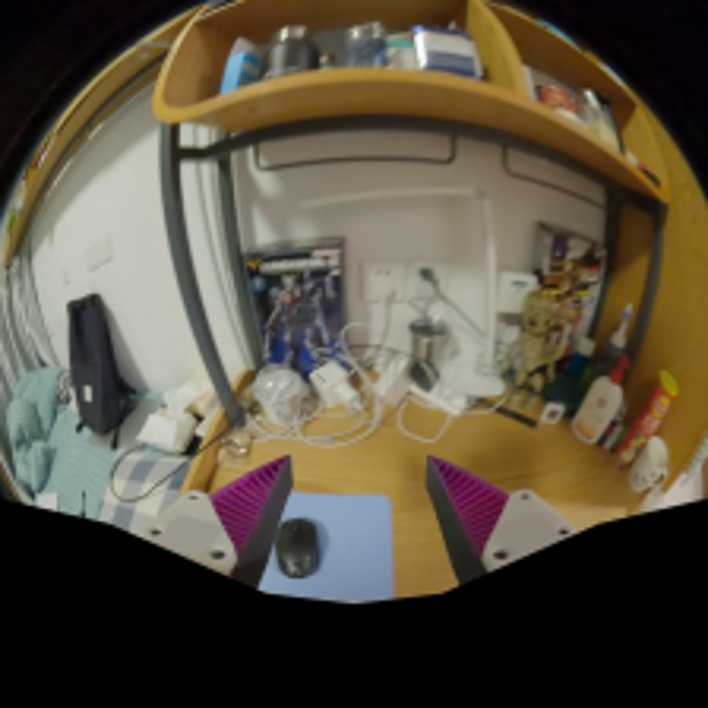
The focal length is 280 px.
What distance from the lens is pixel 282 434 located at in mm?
505

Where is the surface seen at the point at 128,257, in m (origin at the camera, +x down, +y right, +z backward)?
(-0.269, -0.638, -0.536)

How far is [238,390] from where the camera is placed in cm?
57.6

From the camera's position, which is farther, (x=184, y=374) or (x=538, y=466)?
(x=184, y=374)

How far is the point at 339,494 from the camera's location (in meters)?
0.398

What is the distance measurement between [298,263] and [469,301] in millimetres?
374

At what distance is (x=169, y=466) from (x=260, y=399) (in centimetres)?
28.1

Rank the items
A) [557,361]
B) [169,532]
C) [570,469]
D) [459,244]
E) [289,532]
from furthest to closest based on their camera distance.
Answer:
[557,361] > [459,244] > [570,469] > [289,532] > [169,532]

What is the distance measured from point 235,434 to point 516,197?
74.4 centimetres

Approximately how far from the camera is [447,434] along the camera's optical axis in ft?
1.579

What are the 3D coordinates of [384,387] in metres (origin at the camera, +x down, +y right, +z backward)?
(0.063, 0.054, -0.506)

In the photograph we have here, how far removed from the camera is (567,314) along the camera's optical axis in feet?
1.605

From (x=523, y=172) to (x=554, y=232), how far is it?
0.143 m

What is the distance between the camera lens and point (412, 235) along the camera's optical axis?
1.667 ft

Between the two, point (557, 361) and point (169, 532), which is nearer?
point (169, 532)

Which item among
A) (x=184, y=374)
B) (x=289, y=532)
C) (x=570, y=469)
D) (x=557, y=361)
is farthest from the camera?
(x=184, y=374)

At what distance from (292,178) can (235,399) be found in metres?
0.447

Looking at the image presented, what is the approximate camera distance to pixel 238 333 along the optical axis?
615 millimetres

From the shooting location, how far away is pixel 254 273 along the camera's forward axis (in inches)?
19.14

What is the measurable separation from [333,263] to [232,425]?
36.3 centimetres

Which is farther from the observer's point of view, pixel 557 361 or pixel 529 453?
pixel 557 361

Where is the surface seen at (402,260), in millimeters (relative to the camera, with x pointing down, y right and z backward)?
(-189, 99, -538)

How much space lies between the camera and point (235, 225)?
0.468 meters
